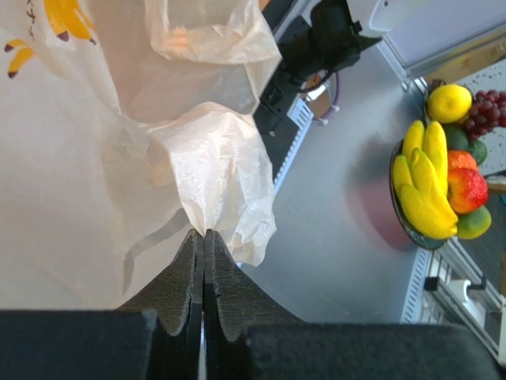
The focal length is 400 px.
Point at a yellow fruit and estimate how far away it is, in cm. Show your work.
Location: (451, 96)
Edges: (449, 84), (449, 123)
Size in the image = 123 - 84 = 39 px
Actual size ≈ 7.9 cm
Distance from the camera = focal length · actual size / size in the image = 400 · 7.9 / 39 = 81.0 cm
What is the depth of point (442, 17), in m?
0.735
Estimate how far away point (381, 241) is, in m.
0.672
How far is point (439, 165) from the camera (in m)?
0.659
